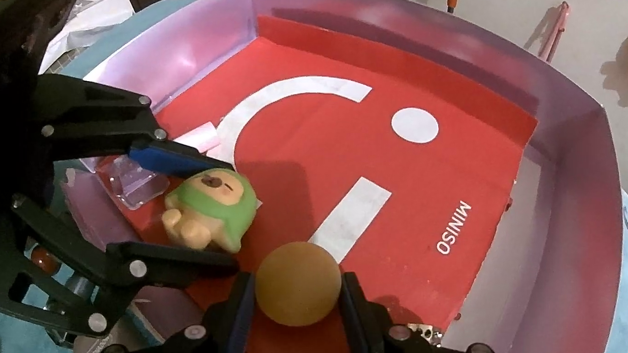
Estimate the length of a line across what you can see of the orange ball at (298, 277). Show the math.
Physical size ≈ 3.8 cm
Opposite edges: (298, 241), (298, 327)
Apparent size = 327 - 241 = 86 px
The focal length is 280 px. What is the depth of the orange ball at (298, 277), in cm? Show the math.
Depth = focal length × physical size / apparent size = 280 × 3.8 / 86 = 12.4 cm
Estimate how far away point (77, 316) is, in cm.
7.2
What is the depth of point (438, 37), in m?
0.15
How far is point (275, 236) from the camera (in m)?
0.15
